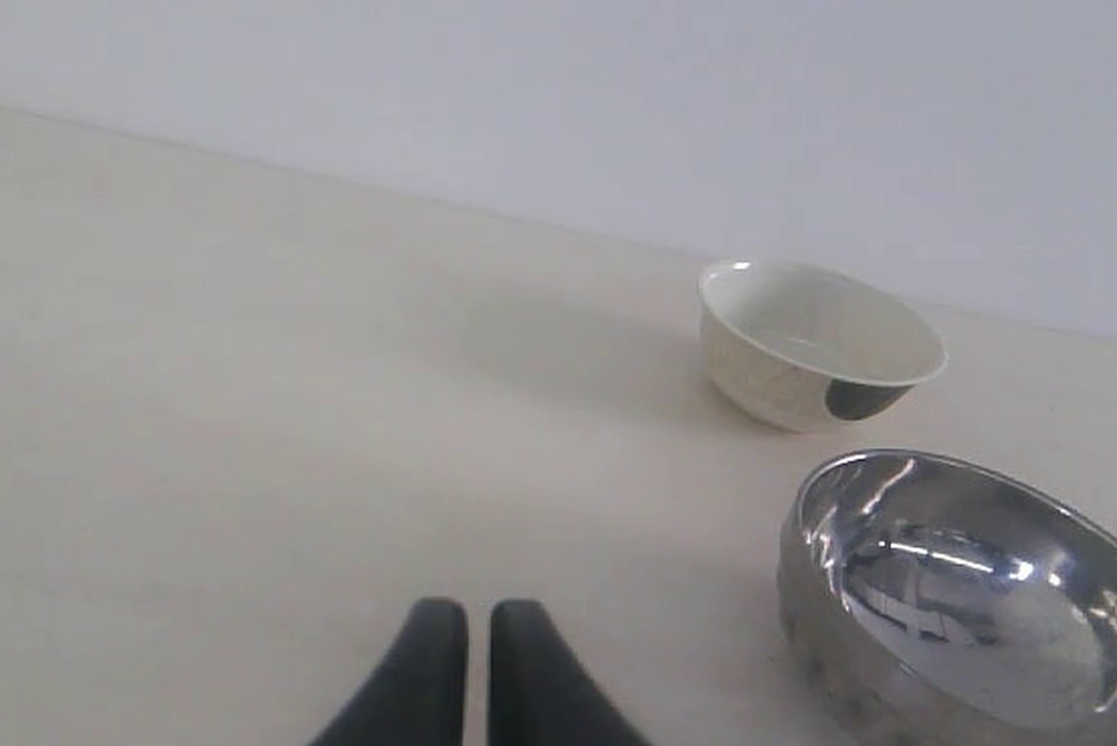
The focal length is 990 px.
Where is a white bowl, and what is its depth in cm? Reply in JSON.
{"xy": [841, 354], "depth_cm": 53.4}
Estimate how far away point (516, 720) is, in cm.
8.4
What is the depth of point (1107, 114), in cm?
59.1
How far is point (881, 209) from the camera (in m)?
0.643
